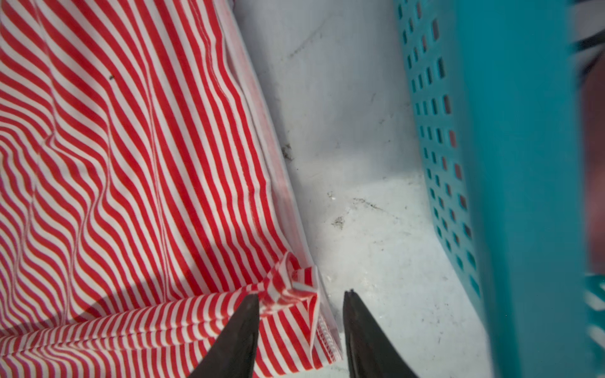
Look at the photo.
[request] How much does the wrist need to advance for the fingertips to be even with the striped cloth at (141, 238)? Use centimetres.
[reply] 5.8 cm
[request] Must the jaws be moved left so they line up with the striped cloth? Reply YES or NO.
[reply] YES
